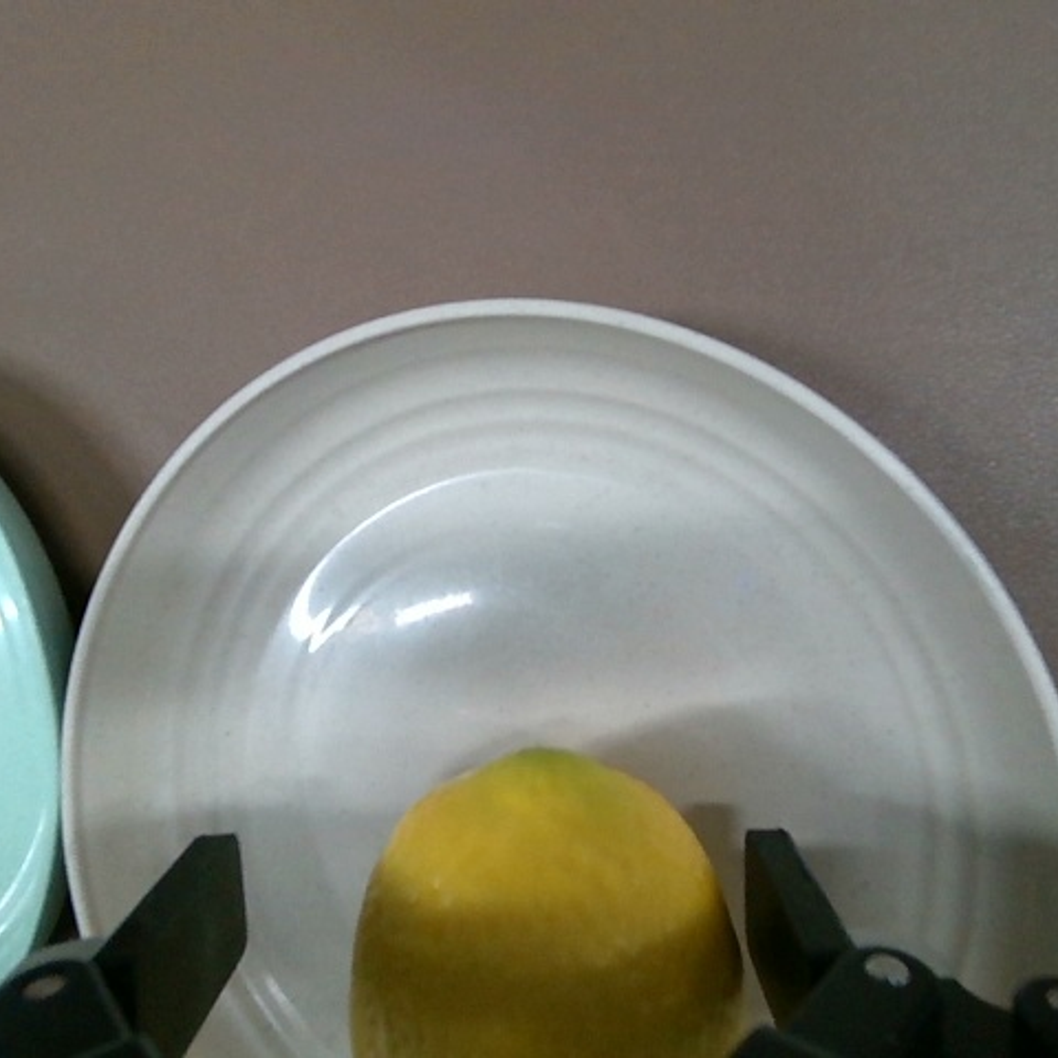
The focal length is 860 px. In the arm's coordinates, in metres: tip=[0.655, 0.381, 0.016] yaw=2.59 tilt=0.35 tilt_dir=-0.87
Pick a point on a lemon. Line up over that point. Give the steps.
Lemon: pixel (543, 909)
Where the gripper would land: (495, 842)
Offset right in the picture: about 0.022 m
Offset up in the picture: about 0.004 m
Picture right, in the arm's axes = (cos(yaw), sin(yaw)) = (cos(2.59), sin(2.59)) = (-0.852, 0.524)
Picture up, in the arm's axes = (-sin(yaw), cos(yaw)) = (-0.524, -0.852)
Move = offset right * picture right + offset up * picture up = 0.022 * (-0.852, 0.524) + 0.004 * (-0.524, -0.852) = (-0.021, 0.008) m
Target = tip + move = (0.655, 0.381) + (-0.021, 0.008) = (0.634, 0.389) m
Length of the move = sqrt((-0.021)^2 + 0.008^2) = 0.022 m
Lined up before the move (within 0.02 m)? 0.022 >= 0.02, so no
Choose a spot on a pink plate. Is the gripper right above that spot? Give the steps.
Pink plate: pixel (569, 574)
Where the gripper would land: (495, 842)
Offset right in the picture: about 0.015 m
Offset up in the picture: about 0.052 m
Picture right, in the arm's axes = (cos(yaw), sin(yaw)) = (cos(2.59), sin(2.59)) = (-0.852, 0.524)
Picture up, in the arm's axes = (-sin(yaw), cos(yaw)) = (-0.524, -0.852)
Move = offset right * picture right + offset up * picture up = 0.015 * (-0.852, 0.524) + 0.052 * (-0.524, -0.852) = (-0.040, -0.036) m
Target = tip + move = (0.655, 0.381) + (-0.040, -0.036) = (0.615, 0.345) m
Length of the move = sqrt((-0.040)^2 + (-0.036)^2) = 0.054 m
Lined up (within 0.02 m)? 0.054 >= 0.02, so no
